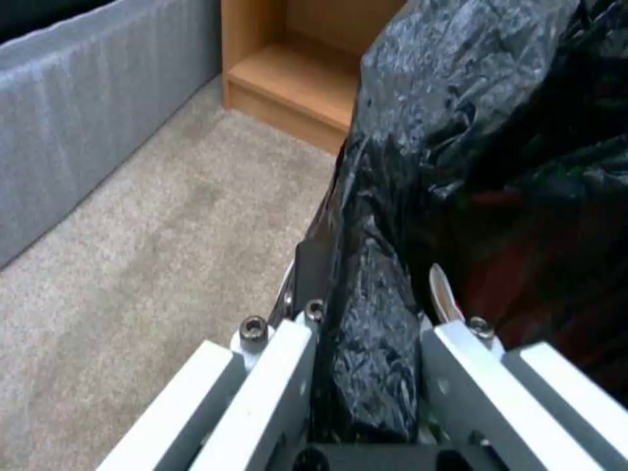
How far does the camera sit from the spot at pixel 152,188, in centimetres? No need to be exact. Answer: 55 cm
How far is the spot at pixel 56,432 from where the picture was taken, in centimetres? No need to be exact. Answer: 33 cm
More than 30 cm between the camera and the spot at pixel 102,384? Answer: yep
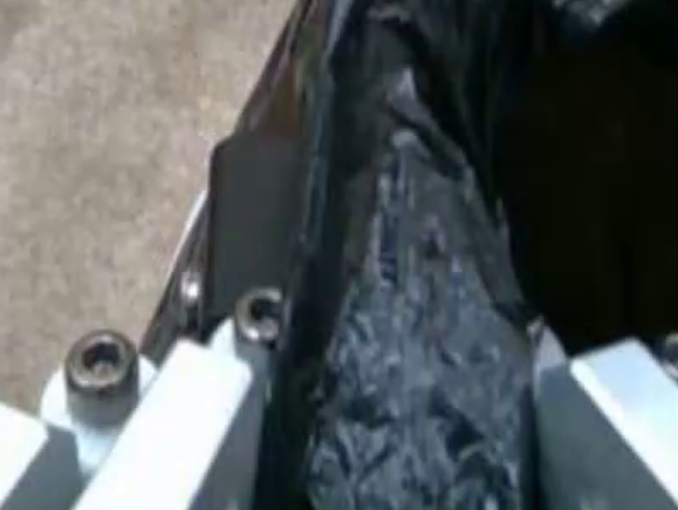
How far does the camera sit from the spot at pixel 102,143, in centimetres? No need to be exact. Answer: 50 cm
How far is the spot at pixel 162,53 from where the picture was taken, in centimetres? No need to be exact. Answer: 55 cm
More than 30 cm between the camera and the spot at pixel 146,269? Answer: yep
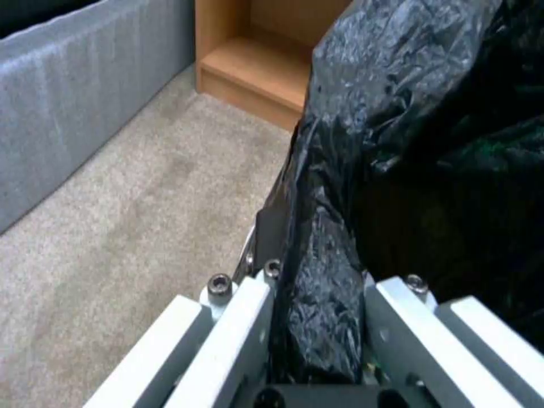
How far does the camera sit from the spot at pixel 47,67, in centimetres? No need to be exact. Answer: 41 cm
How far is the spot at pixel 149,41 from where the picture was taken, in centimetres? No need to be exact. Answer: 60 cm
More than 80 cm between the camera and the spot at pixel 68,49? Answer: nope
